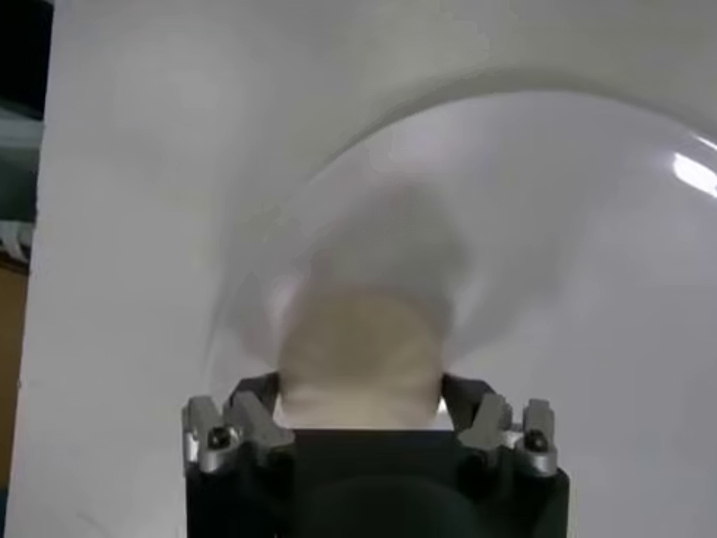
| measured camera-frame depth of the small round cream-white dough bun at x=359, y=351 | 23.2 cm |
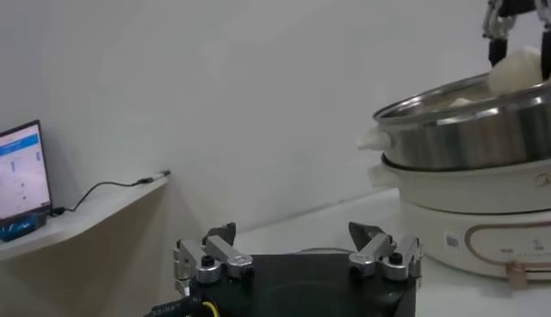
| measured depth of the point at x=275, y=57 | 67.8 cm |
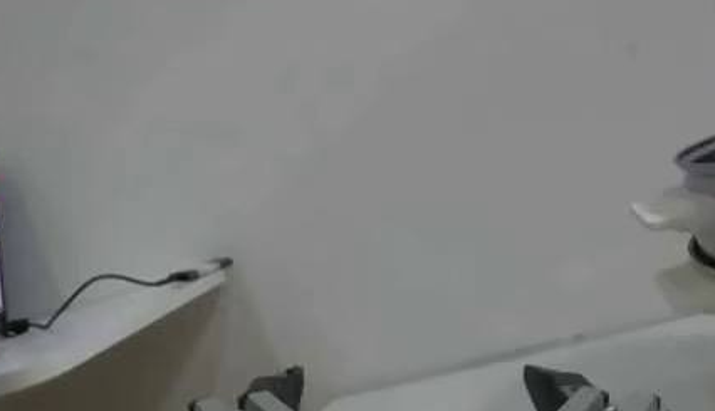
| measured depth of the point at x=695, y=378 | 49.1 cm |
